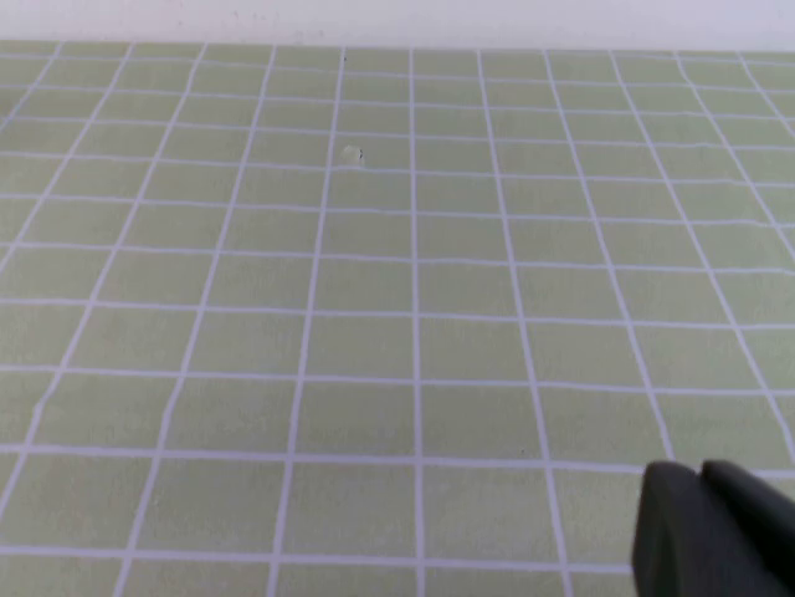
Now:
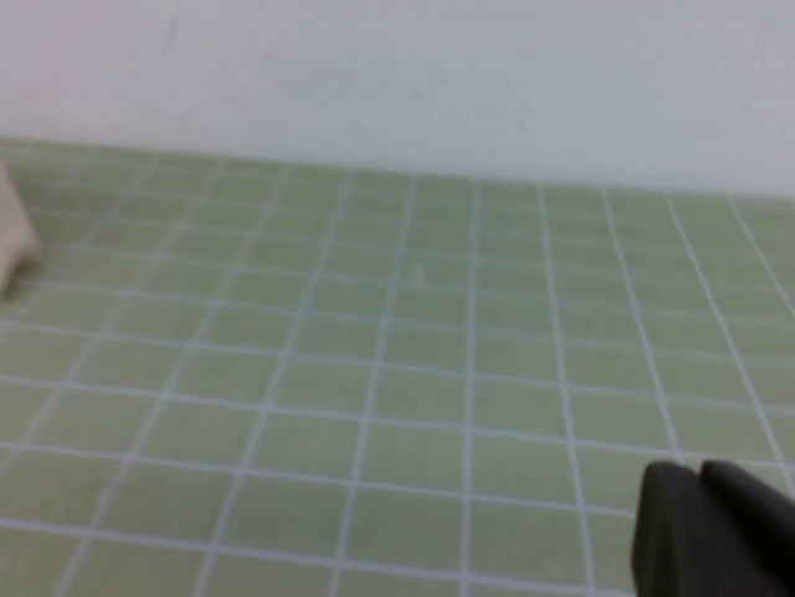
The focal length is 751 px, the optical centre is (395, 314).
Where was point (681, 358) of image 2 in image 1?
[627, 223]
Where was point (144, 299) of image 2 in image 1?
[57, 201]
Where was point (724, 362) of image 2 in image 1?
[671, 223]
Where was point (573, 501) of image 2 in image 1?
[520, 374]
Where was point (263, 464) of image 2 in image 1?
[198, 364]
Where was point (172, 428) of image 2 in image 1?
[97, 335]
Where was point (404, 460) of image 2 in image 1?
[346, 348]
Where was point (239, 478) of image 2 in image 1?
[173, 380]
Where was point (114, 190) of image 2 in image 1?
[16, 87]
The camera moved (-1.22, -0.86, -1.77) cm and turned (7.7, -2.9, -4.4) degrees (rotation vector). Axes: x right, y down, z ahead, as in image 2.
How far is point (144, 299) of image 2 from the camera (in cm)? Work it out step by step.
In image 1: (57, 201)
Lens distortion: small
Corrected for the turn = (57, 201) rotated by (-7.7, 2.9, 4.4) degrees = (111, 281)
Parallax in x = 111 - 144 = -33 px
Pixels from centre = 111 - 395 = -284 px
Depth = (focal length · move right - pixels from centre · move ahead) / parallax = (751 · (-1.22) - (-284) · (-1.77)) / (-33) = (-916.22 - 502.68) / (-33) = -1418.9 / (-33) = 43.0 cm
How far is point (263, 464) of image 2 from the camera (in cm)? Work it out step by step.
In image 1: (198, 364)
Lens distortion: small
Corrected for the turn = (198, 364) rotated by (-7.7, 2.9, 4.4) degrees = (228, 452)
Parallax in x = 228 - 263 = -35 px
Pixels from centre = 228 - 395 = -167 px
Depth = (focal length · move right - pixels from centre · move ahead) / parallax = (751 · (-1.22) - (-167) · (-1.77)) / (-35) = (-916.22 - 295.59) / (-35) = -1211.81 / (-35) = 34.6 cm
